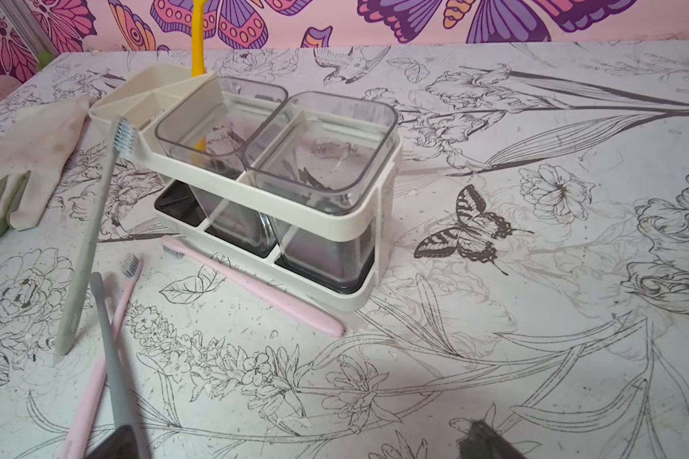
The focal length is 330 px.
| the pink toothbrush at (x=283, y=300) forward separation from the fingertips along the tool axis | 15.1cm. |
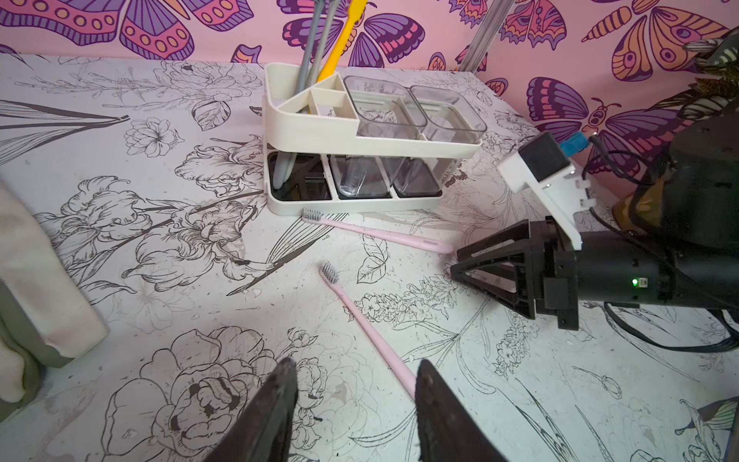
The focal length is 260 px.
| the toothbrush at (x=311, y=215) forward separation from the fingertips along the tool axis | 19.7cm. |
